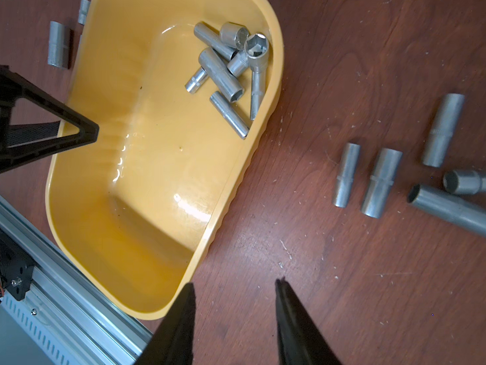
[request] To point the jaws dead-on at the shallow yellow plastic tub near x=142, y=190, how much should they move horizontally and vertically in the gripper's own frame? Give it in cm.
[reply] left by 10.9 cm / down by 3.9 cm
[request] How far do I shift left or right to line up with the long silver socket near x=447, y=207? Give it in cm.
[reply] right by 13.4 cm
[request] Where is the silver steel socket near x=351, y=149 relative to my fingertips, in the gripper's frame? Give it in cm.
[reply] right by 8.1 cm / up by 2.8 cm / forward by 9.2 cm
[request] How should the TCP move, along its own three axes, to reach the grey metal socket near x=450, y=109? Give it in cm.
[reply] right by 13.5 cm / up by 5.7 cm / forward by 8.3 cm
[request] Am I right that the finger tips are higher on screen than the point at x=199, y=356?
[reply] yes
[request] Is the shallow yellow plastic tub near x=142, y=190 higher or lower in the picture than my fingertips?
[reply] higher
